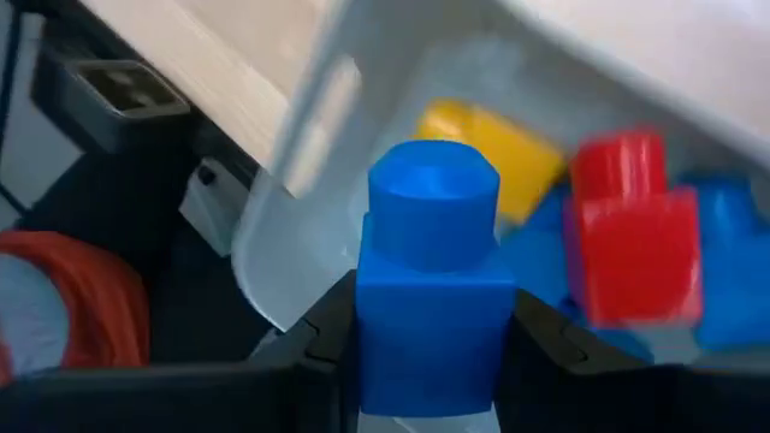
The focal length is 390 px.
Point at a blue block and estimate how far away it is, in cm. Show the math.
Location: (430, 271)
Endpoints: (356, 281), (513, 289)
Size in the image = √((513 - 356)² + (289 - 281)²) = 157 px
Physical size ≈ 3.0 cm
Distance from the camera = focal length · physical size / size in the image = 390 · 3.0 / 157 = 7.5 cm
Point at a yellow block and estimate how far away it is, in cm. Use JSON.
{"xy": [493, 142], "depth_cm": 14.6}
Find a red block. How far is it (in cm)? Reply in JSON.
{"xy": [627, 229], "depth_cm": 12.5}
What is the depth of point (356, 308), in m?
0.076
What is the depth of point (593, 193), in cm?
12.9
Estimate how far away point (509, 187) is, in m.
0.147
